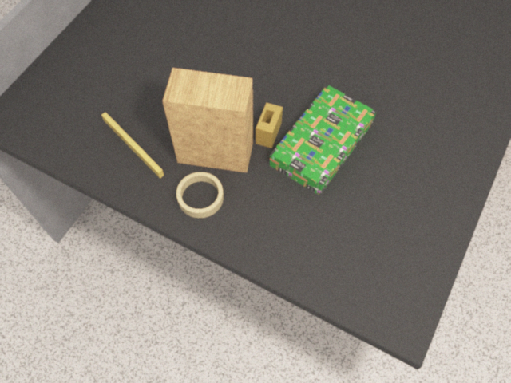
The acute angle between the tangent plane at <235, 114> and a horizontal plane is 89°.
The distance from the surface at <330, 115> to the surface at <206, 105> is 31.3 cm.
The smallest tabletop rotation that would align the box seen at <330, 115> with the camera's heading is 35°.
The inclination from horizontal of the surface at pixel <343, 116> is 0°.
